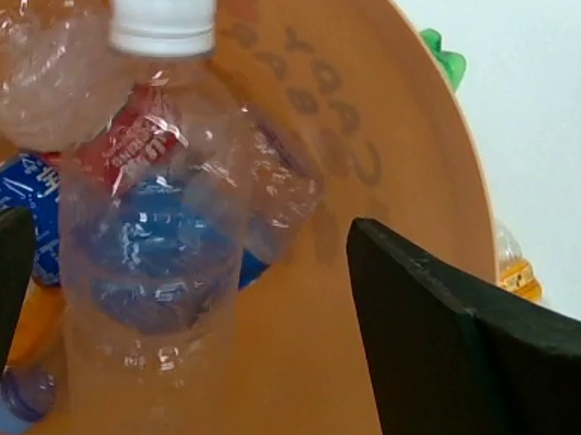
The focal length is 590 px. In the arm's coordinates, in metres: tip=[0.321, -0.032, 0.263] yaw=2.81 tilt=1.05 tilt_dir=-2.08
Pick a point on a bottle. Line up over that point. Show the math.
Bottle: at (157, 185)
Going straight down, the gripper lands at: (131, 232)
Error right in the image ≈ 0.009 m
Error up in the image ≈ 0.018 m
Image right, in the arm's axes = (cos(yaw), sin(yaw)) = (cos(2.81), sin(2.81)) = (-0.946, 0.326)
Image up, in the arm's axes = (-sin(yaw), cos(yaw)) = (-0.326, -0.946)
Move = error right × image right + error up × image up = 0.009 × (-0.946, 0.326) + 0.018 × (-0.326, -0.946) = (-0.014, -0.014) m
New position = tip + move = (0.321, -0.032) + (-0.014, -0.014) = (0.307, -0.046) m
Length of the move = √((-0.014)² + (-0.014)²) = 0.01980 m
Already lined up (within 0.02 m)? 0.01980 < 0.02, so yes
